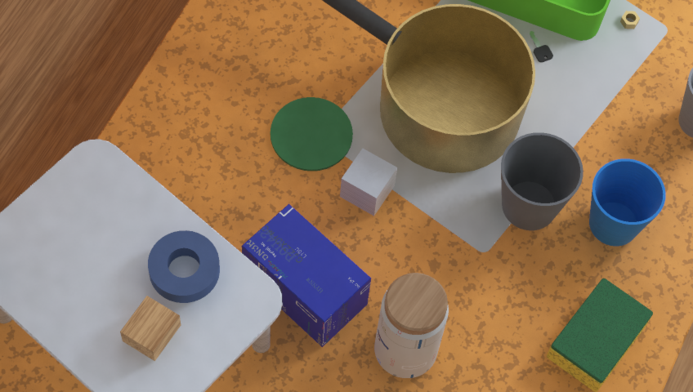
Taking depth into account, the jar near (411, 325) and pixel (597, 379) are twenty-three centimetres apart.
Between the jar near (411, 325) and pixel (64, 119), the object deeper in the scene is pixel (64, 119).
The z-distance from the camera to the cube near (368, 181) is one hundred sixty-nine centimetres.
From the viewpoint of this photo, the sponge near (599, 334) is one hundred sixty-three centimetres away.
